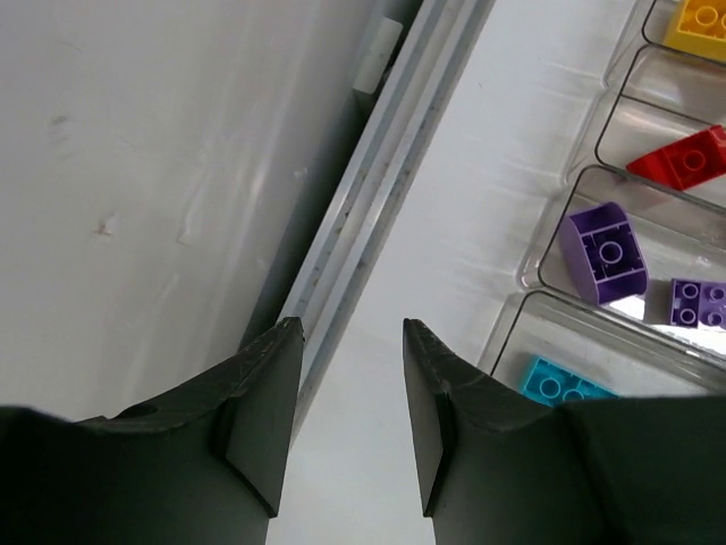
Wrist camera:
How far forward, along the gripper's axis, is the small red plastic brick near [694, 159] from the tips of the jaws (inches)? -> 6.3in
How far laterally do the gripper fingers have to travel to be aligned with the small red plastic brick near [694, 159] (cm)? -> 22.3cm to the right
